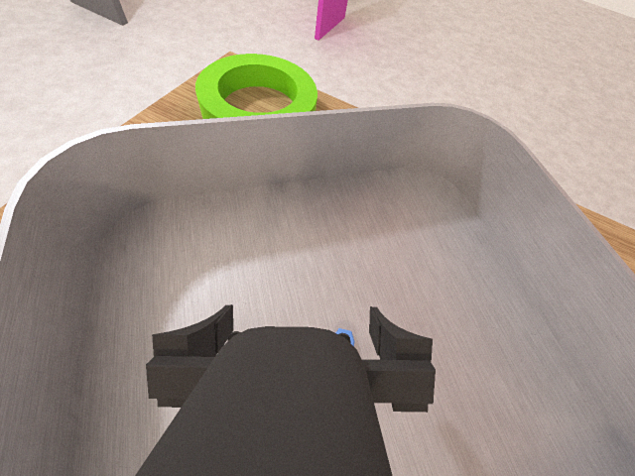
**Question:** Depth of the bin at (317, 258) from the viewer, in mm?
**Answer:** ~215 mm

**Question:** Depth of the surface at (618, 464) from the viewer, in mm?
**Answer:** ~171 mm

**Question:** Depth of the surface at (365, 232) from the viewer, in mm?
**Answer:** ~231 mm

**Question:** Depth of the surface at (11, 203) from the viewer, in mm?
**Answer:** ~135 mm

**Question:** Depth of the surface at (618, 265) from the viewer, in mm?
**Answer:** ~163 mm

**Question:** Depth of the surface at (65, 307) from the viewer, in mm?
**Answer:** ~157 mm

